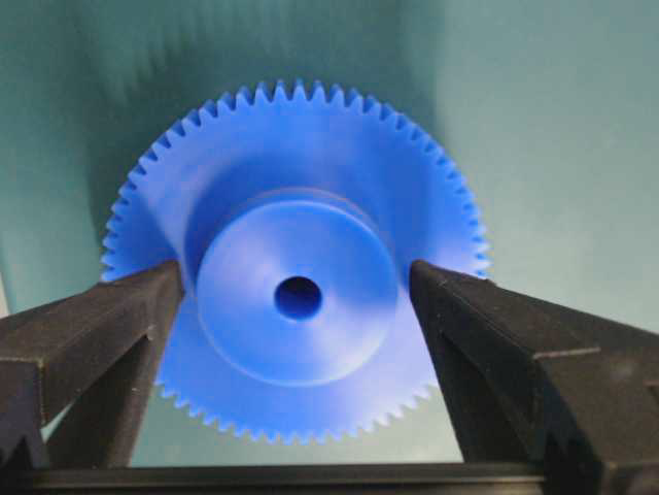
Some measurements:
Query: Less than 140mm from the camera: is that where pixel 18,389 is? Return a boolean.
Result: true
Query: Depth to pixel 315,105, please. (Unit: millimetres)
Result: 162mm or so.
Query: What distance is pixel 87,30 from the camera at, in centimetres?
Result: 16.7cm, roughly.
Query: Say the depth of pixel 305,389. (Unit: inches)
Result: Roughly 7.1in from the viewpoint.
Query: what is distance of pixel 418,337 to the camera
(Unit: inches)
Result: It's 7.0in away.
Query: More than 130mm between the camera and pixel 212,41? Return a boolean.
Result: true
